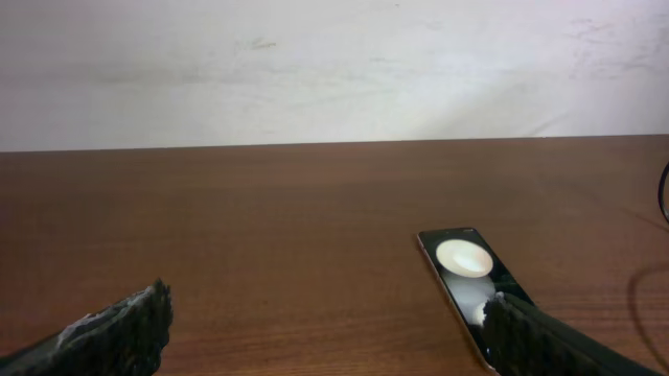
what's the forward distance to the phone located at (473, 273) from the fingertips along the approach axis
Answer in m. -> 0.189 metres.
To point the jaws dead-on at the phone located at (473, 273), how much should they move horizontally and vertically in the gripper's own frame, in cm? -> Right 13.4 centimetres and down 14.6 centimetres.
